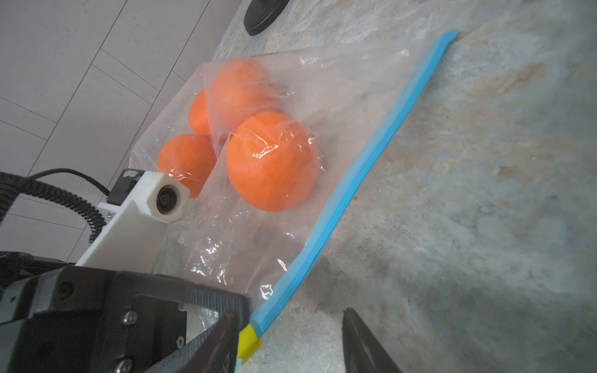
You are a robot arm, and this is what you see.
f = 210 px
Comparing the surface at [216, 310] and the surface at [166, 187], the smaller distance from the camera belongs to the surface at [216, 310].
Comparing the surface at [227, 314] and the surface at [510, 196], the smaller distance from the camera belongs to the surface at [227, 314].
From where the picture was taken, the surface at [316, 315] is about 161 mm away.
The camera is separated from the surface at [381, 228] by 155 mm.
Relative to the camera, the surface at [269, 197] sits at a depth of 176 mm.
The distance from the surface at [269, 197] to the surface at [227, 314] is 100 mm.
